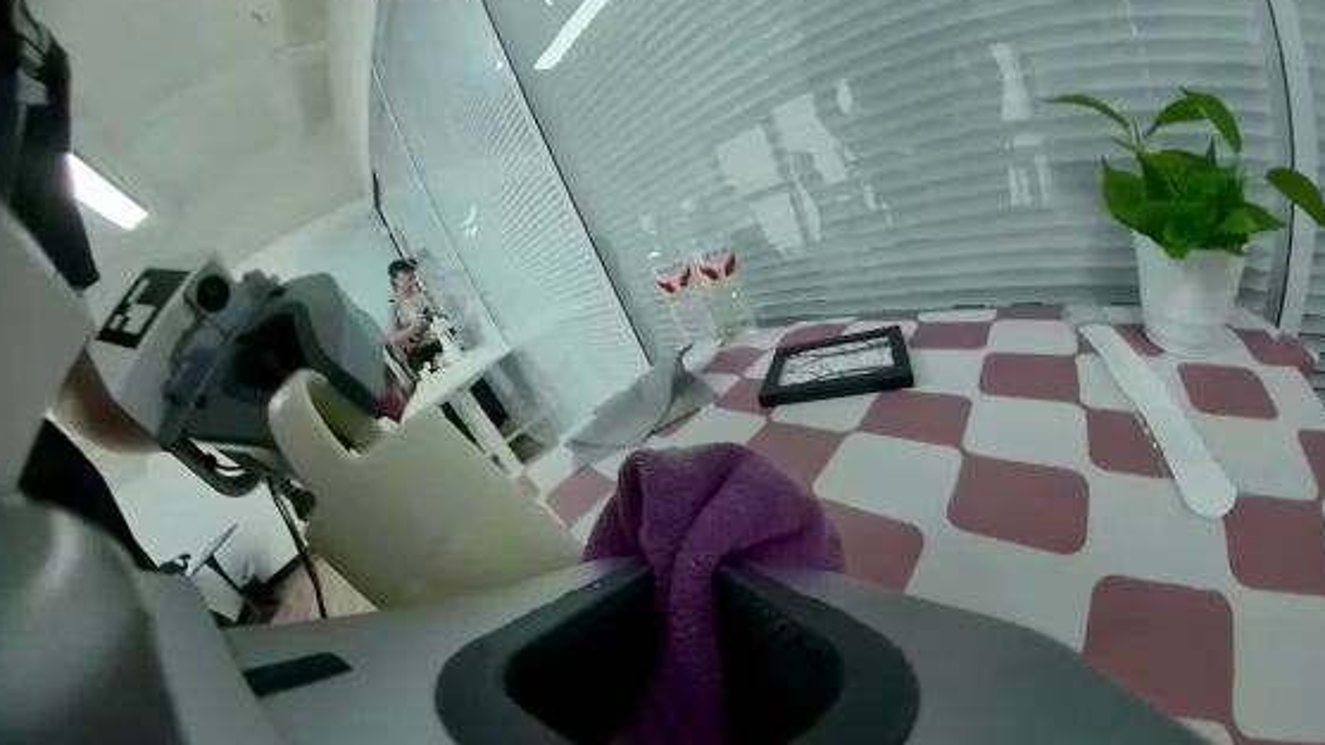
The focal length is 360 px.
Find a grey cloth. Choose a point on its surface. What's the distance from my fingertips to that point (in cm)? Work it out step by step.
Where the fingertips would meet: pixel (664, 543), depth ~ 10.7 cm
Grey cloth: pixel (669, 389), depth ~ 45.7 cm
Forward = object depth - fingertip depth = 45.7 - 10.7 = 35.0 cm
Right of the fingertips ~ -1.5 cm
Down from the fingertips ~ -3.5 cm
Straight-line distance = sqrt(forward**2 + right**2 + down**2) = sqrt(35.0**2 + (-1.5)**2 + (-3.5)**2) = 35.2 cm
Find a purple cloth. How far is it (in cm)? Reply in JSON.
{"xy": [695, 508], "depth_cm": 10.4}
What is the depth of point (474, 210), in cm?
109.8
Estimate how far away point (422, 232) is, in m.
1.668
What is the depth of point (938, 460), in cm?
21.9
